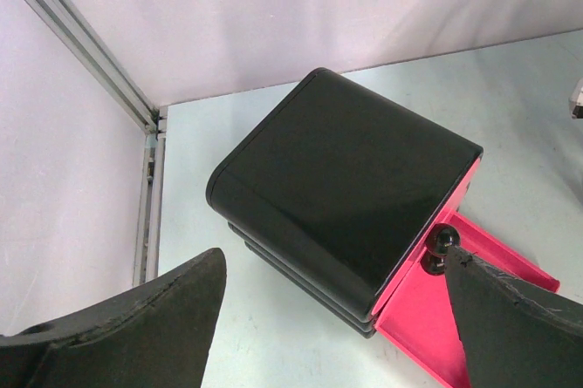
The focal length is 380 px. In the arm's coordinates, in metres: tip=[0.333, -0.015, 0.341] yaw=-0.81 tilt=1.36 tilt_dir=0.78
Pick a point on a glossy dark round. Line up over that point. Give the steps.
Glossy dark round: at (443, 231)
Going straight down, the gripper lands at: (366, 352)
Offset right in the picture ≈ 0.077 m
Offset up in the picture ≈ 0.081 m
Picture right, in the arm's axes = (cos(yaw), sin(yaw)) = (cos(-0.81), sin(-0.81)) = (0.689, -0.724)
Picture up, in the arm's axes = (-sin(yaw), cos(yaw)) = (0.724, 0.689)
Move = offset right × picture right + offset up × picture up = 0.077 × (0.689, -0.724) + 0.081 × (0.724, 0.689) = (0.112, 0.000) m
Target = tip + move = (0.333, -0.015) + (0.112, 0.000) = (0.445, -0.015) m
Distance to move = √(0.112² + 0.000²) = 0.112 m
Lined up to begin with (within 0.02 m)? 0.112 ≥ 0.02, so no
